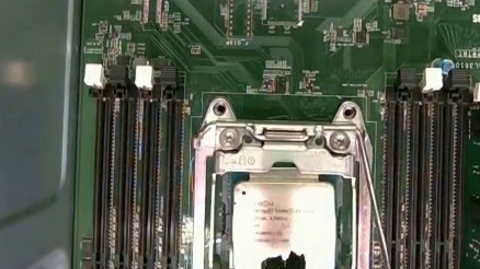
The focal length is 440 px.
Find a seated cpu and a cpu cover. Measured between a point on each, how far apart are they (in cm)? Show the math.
Seated cpu: at (284, 217), depth ~ 17.8 cm
Cpu cover: at (206, 195), depth ~ 18.6 cm
Offset across the image ~ 3.3 cm
Depth offset = 18.6 - 17.8 = 0.8 cm
Total distance = sqrt(offset across the image**2 + depth offset**2) = sqrt(3.3**2 + 0.8**2) = 3.4 cm
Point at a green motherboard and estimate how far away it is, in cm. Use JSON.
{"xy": [262, 31], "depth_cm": 18.9}
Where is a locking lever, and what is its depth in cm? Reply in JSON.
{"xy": [374, 206], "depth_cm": 18.2}
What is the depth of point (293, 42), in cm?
18.9
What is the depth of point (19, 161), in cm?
15.0
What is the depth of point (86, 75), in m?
0.172
